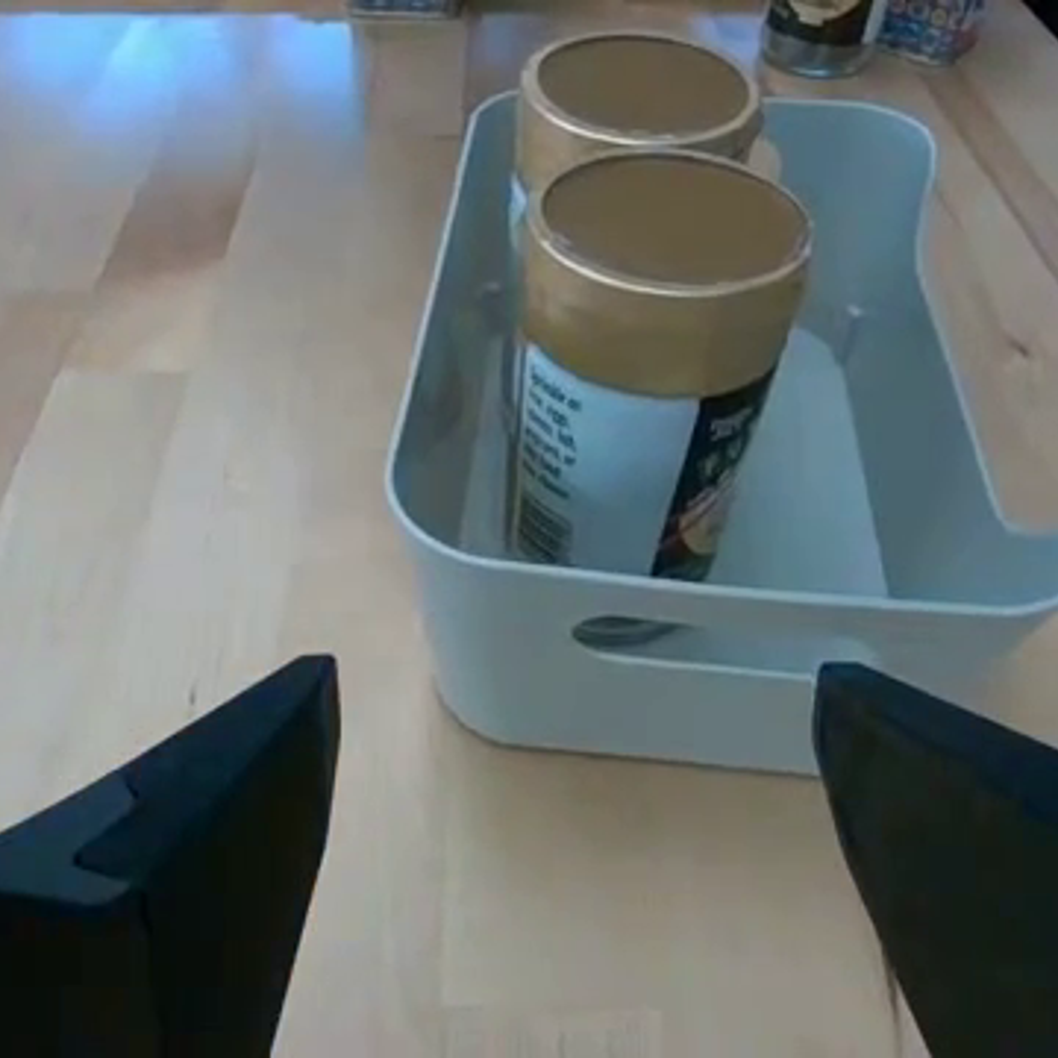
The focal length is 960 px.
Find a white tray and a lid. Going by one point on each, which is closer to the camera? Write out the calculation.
White tray: pixel (880, 571), depth ≈ 27.4 cm
Lid: pixel (665, 233), depth ≈ 18.9 cm
Depths: 18.9 < 27.4
Closer to the camera: lid
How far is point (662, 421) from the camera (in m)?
0.196
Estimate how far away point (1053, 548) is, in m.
0.187
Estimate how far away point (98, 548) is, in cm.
28.5
